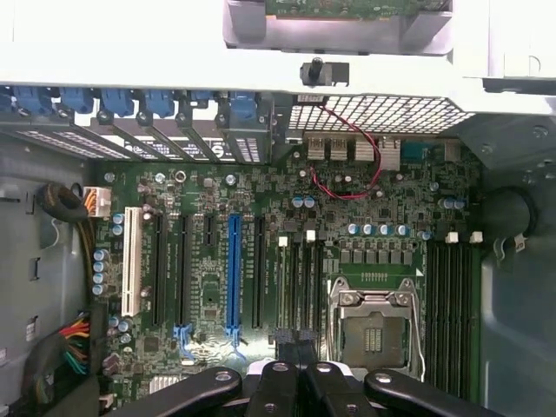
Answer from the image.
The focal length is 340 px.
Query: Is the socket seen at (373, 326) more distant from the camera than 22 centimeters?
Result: Yes.
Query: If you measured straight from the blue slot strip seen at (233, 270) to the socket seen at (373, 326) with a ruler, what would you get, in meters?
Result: Approx. 0.124 meters.
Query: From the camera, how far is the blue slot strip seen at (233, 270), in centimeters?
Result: Approx. 27.6 centimeters.
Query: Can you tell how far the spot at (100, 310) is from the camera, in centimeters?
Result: Approx. 26.6 centimeters.
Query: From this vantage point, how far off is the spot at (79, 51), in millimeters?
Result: Approx. 133 millimeters.
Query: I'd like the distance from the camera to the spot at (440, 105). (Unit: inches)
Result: Approx. 7.4 inches.
